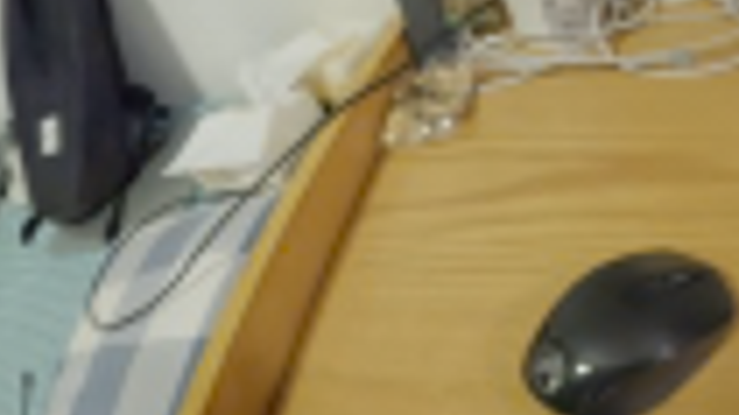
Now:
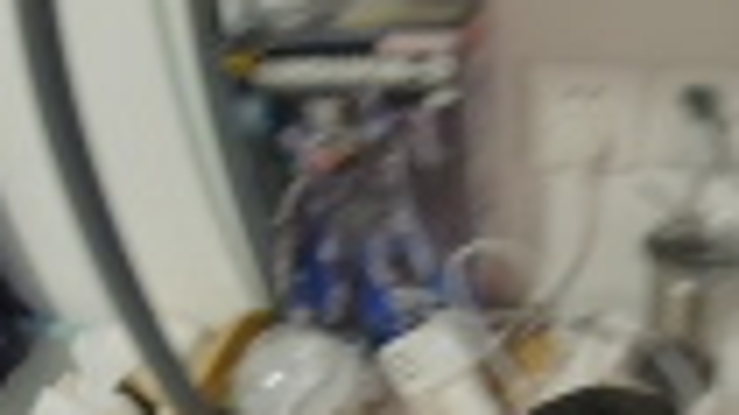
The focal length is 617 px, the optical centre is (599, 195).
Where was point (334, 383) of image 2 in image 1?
out of view
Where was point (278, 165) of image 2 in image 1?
out of view
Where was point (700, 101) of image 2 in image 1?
out of view
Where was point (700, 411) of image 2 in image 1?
out of view
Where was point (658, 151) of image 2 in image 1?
out of view
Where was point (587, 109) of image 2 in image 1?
out of view
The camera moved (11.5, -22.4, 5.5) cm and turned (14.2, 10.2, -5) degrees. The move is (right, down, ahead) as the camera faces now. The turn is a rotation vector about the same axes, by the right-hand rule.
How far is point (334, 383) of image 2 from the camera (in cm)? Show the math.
Same point in image 1: out of view, so can't triangulate
Depth ≈ 40.4 cm
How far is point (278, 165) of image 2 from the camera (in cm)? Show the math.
Same point in image 1: out of view, so can't triangulate
Depth ≈ 42.2 cm
